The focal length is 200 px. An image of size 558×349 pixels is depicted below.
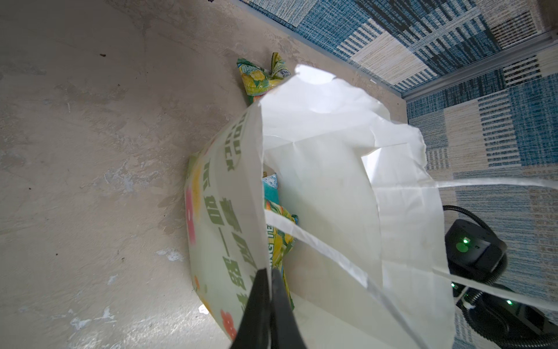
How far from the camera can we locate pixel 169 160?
30.3 centimetres

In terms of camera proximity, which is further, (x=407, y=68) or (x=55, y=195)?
(x=407, y=68)

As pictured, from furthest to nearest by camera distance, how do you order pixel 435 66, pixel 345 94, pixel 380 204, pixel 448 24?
pixel 435 66 > pixel 448 24 > pixel 380 204 > pixel 345 94

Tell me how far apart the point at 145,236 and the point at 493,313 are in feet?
1.720

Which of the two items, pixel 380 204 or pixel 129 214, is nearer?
pixel 380 204

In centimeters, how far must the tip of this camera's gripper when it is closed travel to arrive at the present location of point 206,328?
28.8

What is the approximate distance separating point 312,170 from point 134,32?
334 millimetres

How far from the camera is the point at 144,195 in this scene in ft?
0.920

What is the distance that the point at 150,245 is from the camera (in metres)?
0.277

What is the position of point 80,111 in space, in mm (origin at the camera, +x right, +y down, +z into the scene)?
(-247, -71, 256)

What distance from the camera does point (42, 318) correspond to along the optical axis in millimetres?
217

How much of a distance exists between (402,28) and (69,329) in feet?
2.712

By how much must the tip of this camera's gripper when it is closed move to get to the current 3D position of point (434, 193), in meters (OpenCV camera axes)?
(0.184, -0.025, 0.121)

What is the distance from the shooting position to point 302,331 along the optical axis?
240mm

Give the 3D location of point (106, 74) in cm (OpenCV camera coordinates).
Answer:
(-22.8, -12.4, 27.5)

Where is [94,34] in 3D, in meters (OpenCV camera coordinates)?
(-0.245, -0.177, 0.274)

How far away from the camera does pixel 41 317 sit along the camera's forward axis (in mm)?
217

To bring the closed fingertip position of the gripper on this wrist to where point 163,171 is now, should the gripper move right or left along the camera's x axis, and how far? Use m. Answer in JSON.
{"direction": "left", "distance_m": 0.158}

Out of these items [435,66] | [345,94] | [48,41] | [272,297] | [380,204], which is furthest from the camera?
[435,66]

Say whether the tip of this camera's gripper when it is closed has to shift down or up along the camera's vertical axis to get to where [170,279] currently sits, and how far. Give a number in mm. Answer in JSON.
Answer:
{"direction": "down", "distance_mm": 99}

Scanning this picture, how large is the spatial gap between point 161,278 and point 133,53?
31.4 cm

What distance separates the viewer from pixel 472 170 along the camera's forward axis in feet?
2.019

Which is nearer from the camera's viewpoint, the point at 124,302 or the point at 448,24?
the point at 124,302

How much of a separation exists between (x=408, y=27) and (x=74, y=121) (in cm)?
72.2

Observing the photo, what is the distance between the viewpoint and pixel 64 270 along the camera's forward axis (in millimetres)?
230

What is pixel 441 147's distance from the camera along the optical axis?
2.261 ft

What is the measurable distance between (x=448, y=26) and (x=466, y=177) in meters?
0.426
